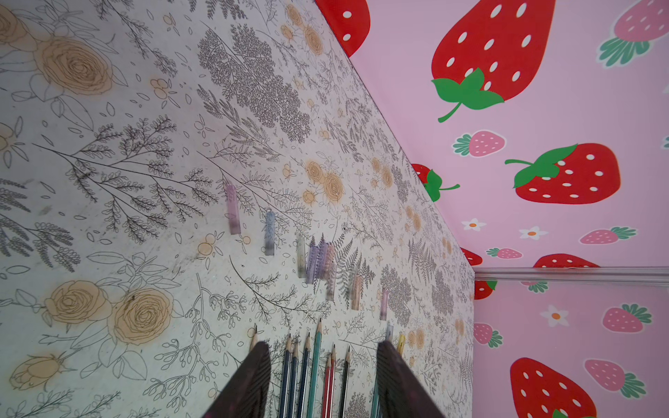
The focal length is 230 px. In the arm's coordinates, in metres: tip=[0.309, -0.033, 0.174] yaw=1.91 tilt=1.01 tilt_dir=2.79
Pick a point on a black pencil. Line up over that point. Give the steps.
Black pencil: pixel (286, 354)
Going straight down, the gripper lands at: (196, 311)
Gap right in the image ≈ 0.099 m
Gap up in the image ≈ -0.051 m
Image right, in the arm's axes = (cos(yaw), sin(yaw)) = (cos(1.91), sin(1.91)) = (-0.333, 0.943)
Image up, in the arm's axes = (-sin(yaw), cos(yaw)) = (-0.943, -0.333)
Move = gap right * image right + gap up * image up = 0.099 * (-0.333, 0.943) + (-0.051) * (-0.943, -0.333) = (0.015, 0.110) m
Target = tip + move = (0.309, -0.033) + (0.015, 0.110) = (0.324, 0.077) m
Length of the move = sqrt(0.015^2 + 0.110^2) = 0.111 m
Already lined up (within 0.02 m)? 0.111 >= 0.02, so no
